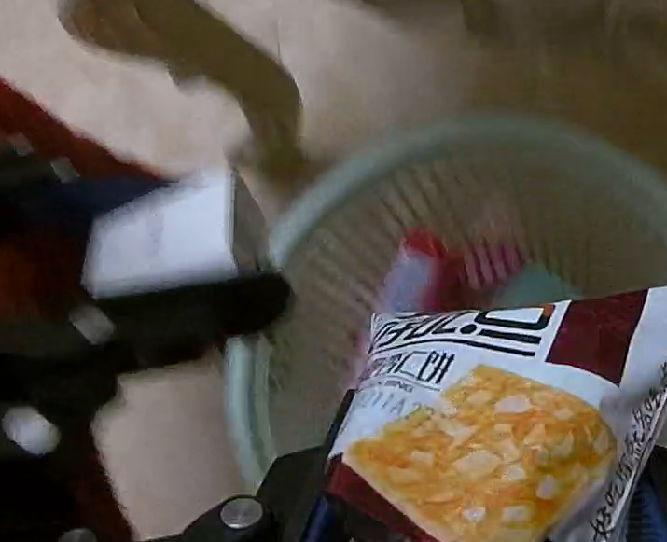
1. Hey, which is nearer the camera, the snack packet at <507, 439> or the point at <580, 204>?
the snack packet at <507, 439>
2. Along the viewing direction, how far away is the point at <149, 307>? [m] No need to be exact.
roughly 0.12 m
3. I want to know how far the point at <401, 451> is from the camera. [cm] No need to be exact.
roughly 8 cm
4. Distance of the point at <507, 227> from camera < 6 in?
no
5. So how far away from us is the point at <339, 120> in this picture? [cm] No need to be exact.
roughly 64 cm
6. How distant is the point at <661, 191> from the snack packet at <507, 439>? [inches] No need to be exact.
roughly 8 in
